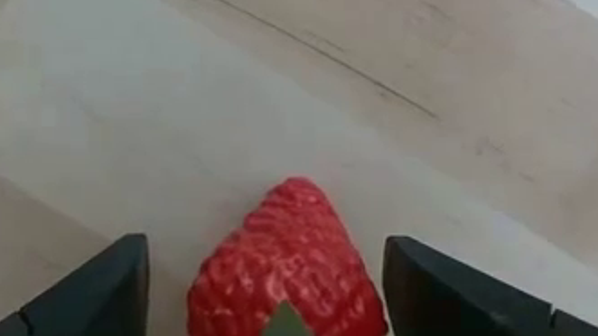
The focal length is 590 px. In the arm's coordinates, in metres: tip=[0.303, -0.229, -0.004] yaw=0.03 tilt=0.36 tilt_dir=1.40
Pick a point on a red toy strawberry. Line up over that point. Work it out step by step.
Red toy strawberry: pixel (288, 280)
Where the gripper would land: (281, 259)
Offset right in the picture ≈ -0.001 m
Offset up in the picture ≈ -0.001 m
Picture right, in the arm's axes = (cos(yaw), sin(yaw)) = (cos(0.03), sin(0.03)) = (1.000, 0.030)
Picture up, in the arm's axes = (-sin(yaw), cos(yaw)) = (-0.030, 1.000)
Move = offset right × picture right + offset up × picture up = -0.001 × (1.000, 0.030) + (-0.001) × (-0.030, 1.000) = (-0.001, -0.001) m
Goal = tip + move = (0.303, -0.229) + (-0.001, -0.001) = (0.302, -0.230) m
Length of the move = √((-0.001)² + (-0.001)²) = 0.001 m
Already lined up (within 0.02 m)? 0.001 < 0.02, so yes
